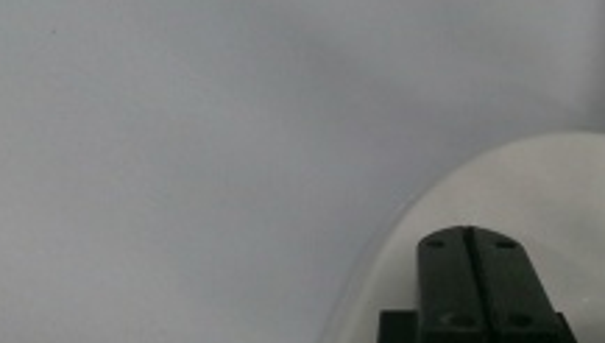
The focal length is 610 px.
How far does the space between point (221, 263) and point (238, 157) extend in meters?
0.025

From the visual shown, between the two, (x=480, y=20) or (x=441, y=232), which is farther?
(x=480, y=20)

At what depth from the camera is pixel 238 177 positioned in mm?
148

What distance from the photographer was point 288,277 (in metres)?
0.143

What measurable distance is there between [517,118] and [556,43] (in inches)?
1.04

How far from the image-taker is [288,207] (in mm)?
147

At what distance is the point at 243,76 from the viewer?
0.154 m

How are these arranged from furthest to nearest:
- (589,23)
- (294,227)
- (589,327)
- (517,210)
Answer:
(589,23) → (294,227) → (517,210) → (589,327)

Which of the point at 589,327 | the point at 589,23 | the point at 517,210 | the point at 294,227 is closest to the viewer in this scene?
the point at 589,327

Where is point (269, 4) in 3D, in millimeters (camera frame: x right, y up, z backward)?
(-8, 42, -160)

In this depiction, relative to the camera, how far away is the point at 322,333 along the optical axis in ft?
0.460

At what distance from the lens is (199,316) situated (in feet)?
0.457

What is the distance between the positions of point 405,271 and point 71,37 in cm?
9.9

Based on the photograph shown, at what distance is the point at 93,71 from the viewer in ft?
0.497

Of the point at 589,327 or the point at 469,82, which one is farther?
the point at 469,82

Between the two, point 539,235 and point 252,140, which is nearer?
point 539,235

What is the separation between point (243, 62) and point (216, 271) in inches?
2.02

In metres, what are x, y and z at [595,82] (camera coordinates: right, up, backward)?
(0.082, 0.026, -0.163)

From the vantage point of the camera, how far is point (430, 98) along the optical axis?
0.518ft

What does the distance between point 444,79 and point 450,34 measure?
0.013 metres

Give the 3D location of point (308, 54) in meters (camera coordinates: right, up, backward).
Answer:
(0.002, 0.029, -0.157)

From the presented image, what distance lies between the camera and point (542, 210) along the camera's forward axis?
12.5cm

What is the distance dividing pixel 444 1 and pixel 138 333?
114 millimetres
